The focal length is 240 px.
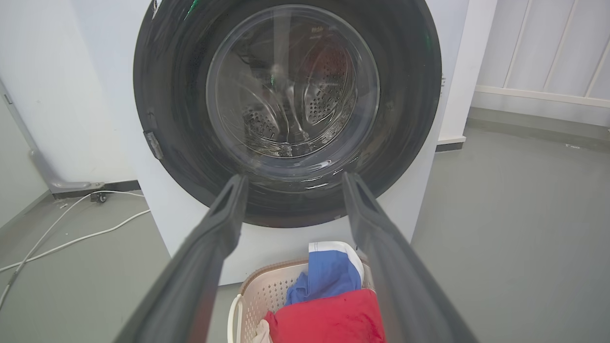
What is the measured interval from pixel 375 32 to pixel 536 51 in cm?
170.6

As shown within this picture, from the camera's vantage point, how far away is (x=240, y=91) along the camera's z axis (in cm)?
42.6

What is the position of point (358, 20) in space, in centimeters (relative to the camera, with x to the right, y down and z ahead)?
(8.0, -22.7, 35.0)

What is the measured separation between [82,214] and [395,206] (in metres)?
1.190

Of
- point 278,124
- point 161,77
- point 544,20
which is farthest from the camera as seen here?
point 544,20

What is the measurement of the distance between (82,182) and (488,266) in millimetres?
1540

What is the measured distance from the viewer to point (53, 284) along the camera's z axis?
680 mm

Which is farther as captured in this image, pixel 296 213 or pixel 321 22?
pixel 296 213

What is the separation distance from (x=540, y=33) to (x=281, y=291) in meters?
1.951

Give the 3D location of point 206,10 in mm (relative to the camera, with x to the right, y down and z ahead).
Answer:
(-134, -221, 316)

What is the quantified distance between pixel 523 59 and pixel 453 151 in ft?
2.731

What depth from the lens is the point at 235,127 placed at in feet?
1.494

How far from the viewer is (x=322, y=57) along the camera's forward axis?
414 mm

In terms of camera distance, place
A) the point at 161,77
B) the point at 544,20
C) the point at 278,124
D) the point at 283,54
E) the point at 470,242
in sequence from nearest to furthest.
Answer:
the point at 161,77 < the point at 283,54 < the point at 278,124 < the point at 470,242 < the point at 544,20

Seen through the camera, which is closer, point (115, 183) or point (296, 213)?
point (296, 213)

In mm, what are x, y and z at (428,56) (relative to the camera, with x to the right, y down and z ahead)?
(195, -182, 370)

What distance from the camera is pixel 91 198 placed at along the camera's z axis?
1016mm

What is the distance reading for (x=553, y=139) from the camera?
1326mm

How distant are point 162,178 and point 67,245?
0.718 meters

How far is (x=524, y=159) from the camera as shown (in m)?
1.147

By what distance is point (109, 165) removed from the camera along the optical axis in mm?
1014

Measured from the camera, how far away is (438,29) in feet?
1.275
